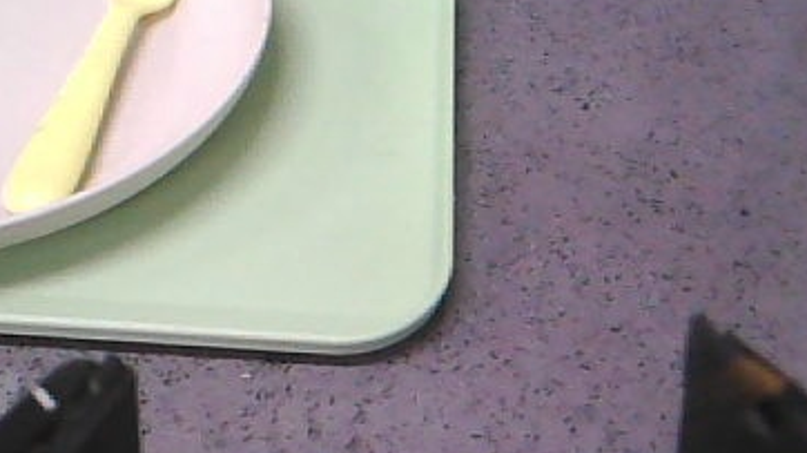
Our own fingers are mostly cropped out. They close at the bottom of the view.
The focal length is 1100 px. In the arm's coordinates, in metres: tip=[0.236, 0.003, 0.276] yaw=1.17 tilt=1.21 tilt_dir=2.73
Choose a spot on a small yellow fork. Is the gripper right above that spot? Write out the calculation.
Small yellow fork: at (101, 74)
Where the gripper would land: below the picture
Offset right in the picture ~ -0.103 m
Offset up in the picture ~ 0.245 m
Picture right, in the arm's axes = (cos(yaw), sin(yaw)) = (cos(1.17), sin(1.17)) = (0.390, 0.921)
Picture up, in the arm's axes = (-sin(yaw), cos(yaw)) = (-0.921, 0.390)
Move = offset right * picture right + offset up * picture up = -0.103 * (0.390, 0.921) + 0.245 * (-0.921, 0.390) = (-0.266, 0.001) m
Goal = tip + move = (0.236, 0.003) + (-0.266, 0.001) = (-0.030, 0.004) m
Distance to move = sqrt((-0.266)**2 + 0.001**2) = 0.266 m
Lined up (within 0.02 m)? 0.266 >= 0.02, so no
